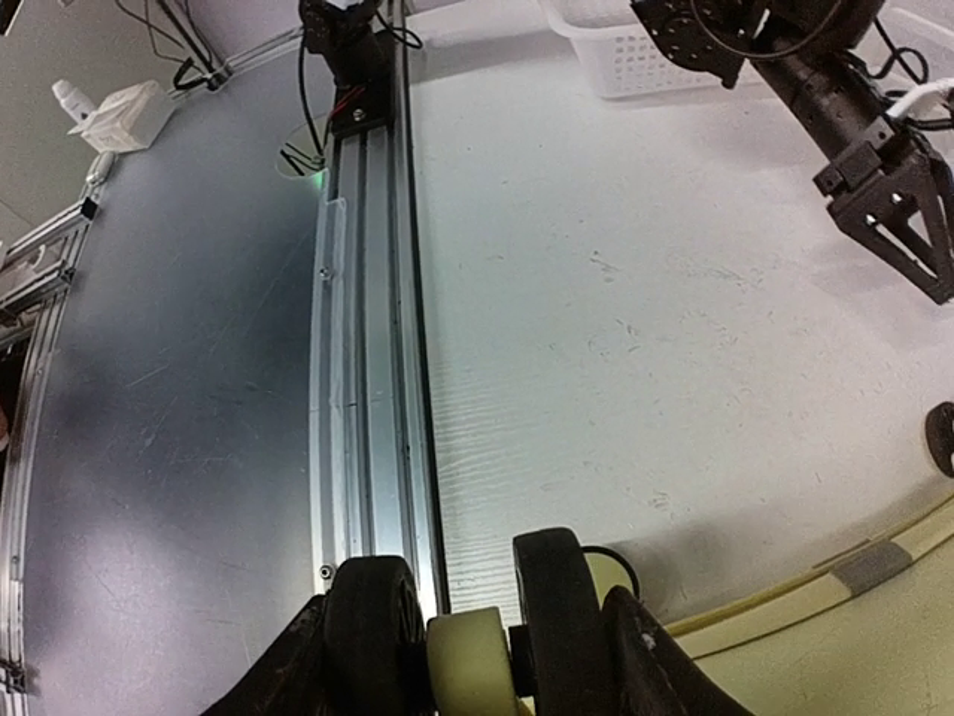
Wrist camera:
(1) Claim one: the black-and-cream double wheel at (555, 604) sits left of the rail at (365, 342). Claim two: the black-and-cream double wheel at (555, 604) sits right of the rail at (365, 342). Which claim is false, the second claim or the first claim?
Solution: the first claim
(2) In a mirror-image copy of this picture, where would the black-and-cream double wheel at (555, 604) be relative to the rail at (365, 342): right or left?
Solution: left
